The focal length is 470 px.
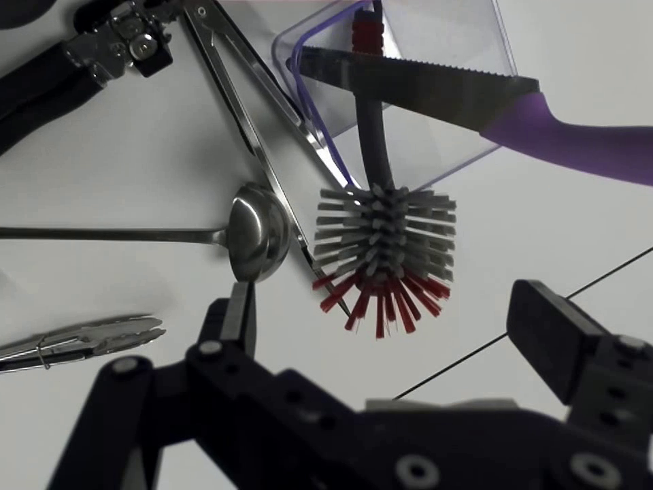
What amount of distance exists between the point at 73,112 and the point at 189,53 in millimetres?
106

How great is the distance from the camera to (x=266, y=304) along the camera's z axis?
475 mm

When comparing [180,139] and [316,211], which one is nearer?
[180,139]

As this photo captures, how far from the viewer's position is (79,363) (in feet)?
1.512

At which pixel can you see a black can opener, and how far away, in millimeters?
(28, 88), 320 millimeters

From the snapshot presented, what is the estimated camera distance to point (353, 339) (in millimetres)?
516

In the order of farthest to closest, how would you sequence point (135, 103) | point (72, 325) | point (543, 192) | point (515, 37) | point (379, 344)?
point (379, 344) > point (543, 192) > point (72, 325) > point (515, 37) > point (135, 103)

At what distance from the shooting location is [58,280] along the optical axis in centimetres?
41.9

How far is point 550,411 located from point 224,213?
0.494 meters

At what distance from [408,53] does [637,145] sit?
224 millimetres

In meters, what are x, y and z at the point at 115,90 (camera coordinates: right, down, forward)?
(-0.170, -0.125, 0.363)

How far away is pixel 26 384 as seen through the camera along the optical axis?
459 millimetres

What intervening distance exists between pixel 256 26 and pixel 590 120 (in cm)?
32.2

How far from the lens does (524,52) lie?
1.373 ft

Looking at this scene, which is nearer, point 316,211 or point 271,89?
point 271,89

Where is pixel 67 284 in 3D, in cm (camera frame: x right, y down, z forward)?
(-24.4, 3.7, 42.3)

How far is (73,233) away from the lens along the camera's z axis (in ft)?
1.319

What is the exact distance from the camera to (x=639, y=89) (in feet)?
1.494
